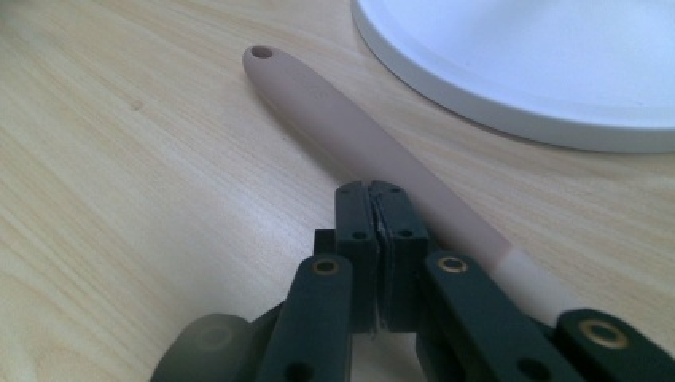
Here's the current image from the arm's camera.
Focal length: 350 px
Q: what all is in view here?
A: A black gripper, a pinkish-brown handle with a hole in its end, and part of a round white object, all over a light wood-grain surface.
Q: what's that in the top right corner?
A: It's part of a smooth, round white object with a curved rim, like a plate or a base.
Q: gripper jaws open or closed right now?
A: Closed, or very nearly
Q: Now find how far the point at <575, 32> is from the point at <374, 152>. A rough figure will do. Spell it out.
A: One hundred twelve millimetres
